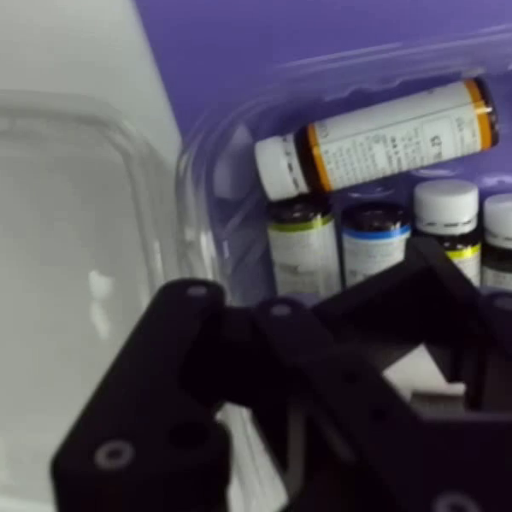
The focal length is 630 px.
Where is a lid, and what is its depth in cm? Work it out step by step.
Location: (446, 198)
Endpoints: (414, 207), (479, 207)
Size in the image = 479 − 414 = 65 px
Real size ≈ 2.1 cm
Depth = focal length × real size / size in the image = 630 × 2.1 / 65 = 20.4 cm
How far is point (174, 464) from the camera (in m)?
0.085
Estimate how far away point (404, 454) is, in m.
0.077
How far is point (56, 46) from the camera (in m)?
0.220
